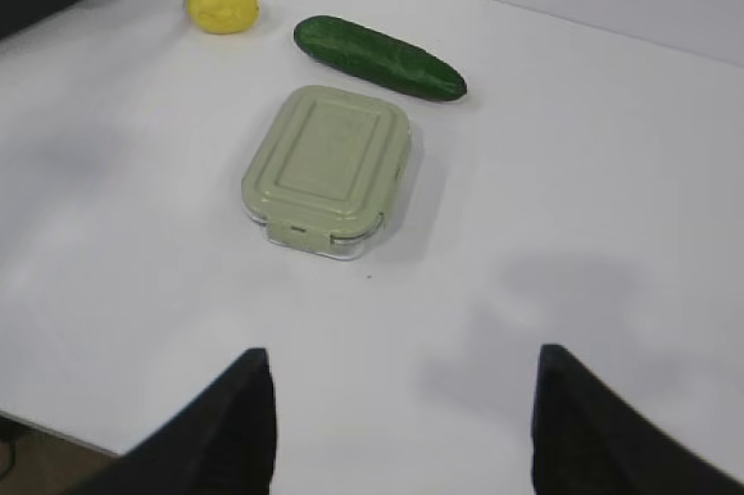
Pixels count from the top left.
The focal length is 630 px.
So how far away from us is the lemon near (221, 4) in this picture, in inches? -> Approx. 23.7 inches.
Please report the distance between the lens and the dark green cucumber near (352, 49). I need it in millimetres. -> Approx. 589 millimetres.
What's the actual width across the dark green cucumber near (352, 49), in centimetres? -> Approx. 4.3 centimetres.
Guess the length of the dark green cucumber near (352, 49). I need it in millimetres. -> Approx. 174 millimetres.
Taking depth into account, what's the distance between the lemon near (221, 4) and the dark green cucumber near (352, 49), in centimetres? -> Approx. 13.4 centimetres.
